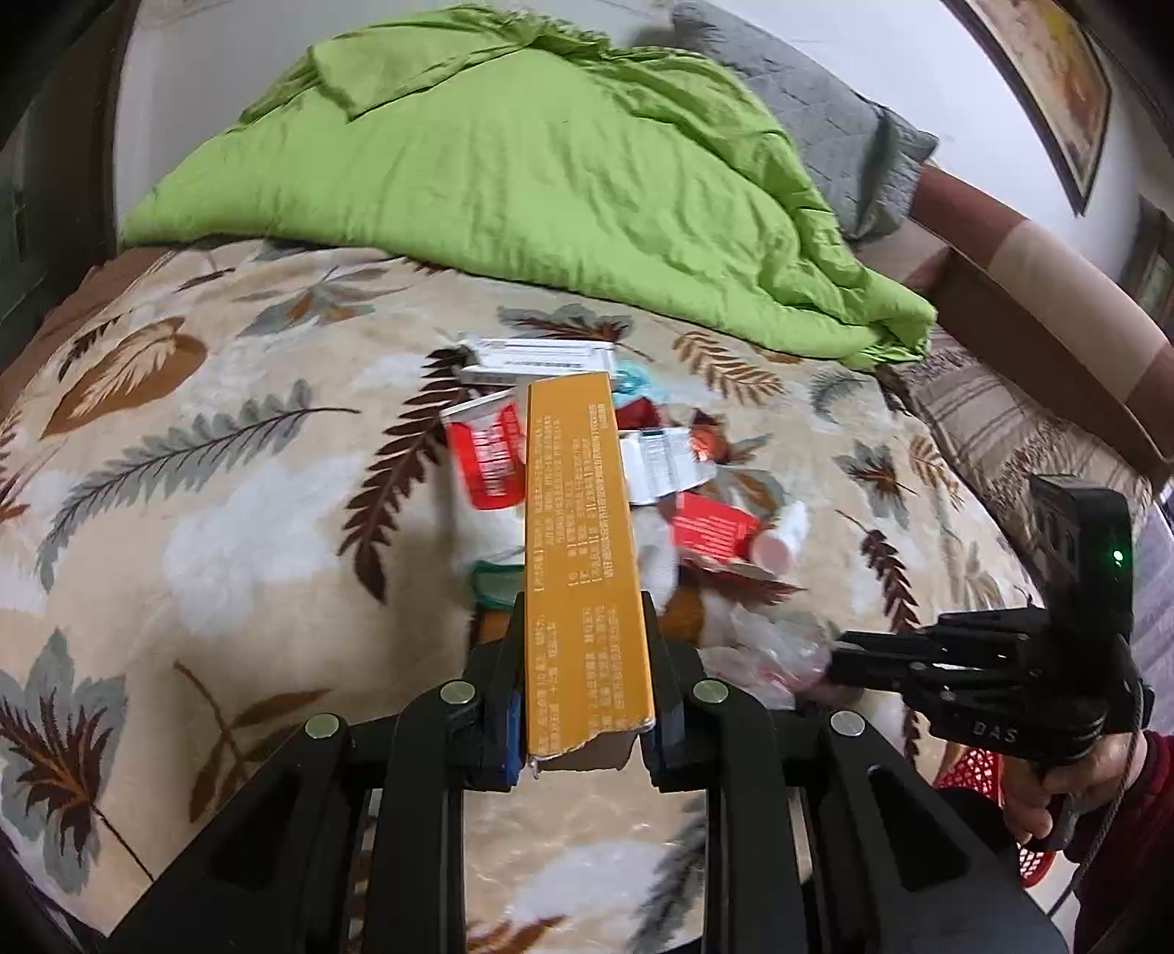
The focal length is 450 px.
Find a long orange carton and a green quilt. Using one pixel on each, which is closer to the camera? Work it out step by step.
Long orange carton: pixel (588, 684), depth: about 7.8 cm
Green quilt: pixel (478, 140), depth: about 41.0 cm
Compare the depths: 7.8 < 41.0
Closer: long orange carton
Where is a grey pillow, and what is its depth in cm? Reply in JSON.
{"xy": [862, 153], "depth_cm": 64.1}
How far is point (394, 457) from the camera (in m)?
0.246
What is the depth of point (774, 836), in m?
0.042
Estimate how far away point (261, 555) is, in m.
0.175
